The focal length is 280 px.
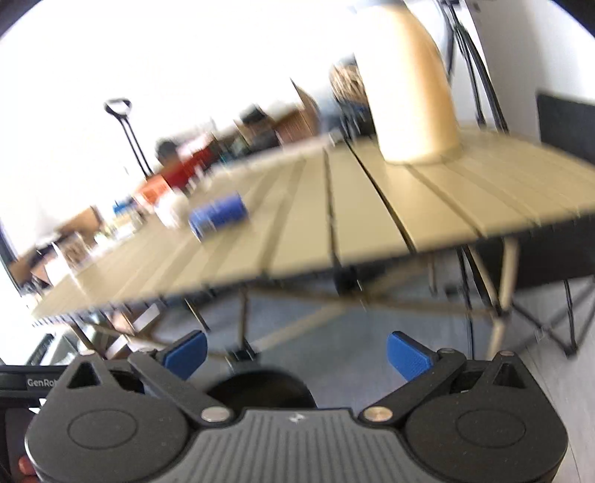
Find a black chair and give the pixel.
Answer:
(565, 126)

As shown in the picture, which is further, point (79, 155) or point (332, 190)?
point (79, 155)

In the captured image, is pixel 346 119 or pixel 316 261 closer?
pixel 316 261

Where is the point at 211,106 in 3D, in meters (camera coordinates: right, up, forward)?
(-0.421, 0.771, 1.110)

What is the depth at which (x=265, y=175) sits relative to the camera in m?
0.603

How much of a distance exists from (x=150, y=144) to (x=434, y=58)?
4.583 ft

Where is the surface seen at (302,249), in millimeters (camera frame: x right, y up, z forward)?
(3, 15, 238)

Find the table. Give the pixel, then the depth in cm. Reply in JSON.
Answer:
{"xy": [372, 223], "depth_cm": 24.0}

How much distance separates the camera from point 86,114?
108.6 centimetres

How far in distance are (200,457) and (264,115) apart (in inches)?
45.75

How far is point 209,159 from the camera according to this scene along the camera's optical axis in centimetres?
95.6

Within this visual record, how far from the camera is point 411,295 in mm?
849

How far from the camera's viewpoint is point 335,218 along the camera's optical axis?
27.4 centimetres

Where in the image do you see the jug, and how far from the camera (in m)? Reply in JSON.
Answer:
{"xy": [409, 86], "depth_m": 0.311}

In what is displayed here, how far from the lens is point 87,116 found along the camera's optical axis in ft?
3.586

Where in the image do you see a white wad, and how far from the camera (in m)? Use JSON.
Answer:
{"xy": [173, 212], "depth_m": 0.454}

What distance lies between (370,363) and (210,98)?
128.9 centimetres

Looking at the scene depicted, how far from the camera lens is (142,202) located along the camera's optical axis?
2.891ft

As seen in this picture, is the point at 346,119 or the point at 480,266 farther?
the point at 346,119

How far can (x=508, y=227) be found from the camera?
0.556ft

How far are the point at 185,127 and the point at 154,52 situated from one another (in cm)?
49.2
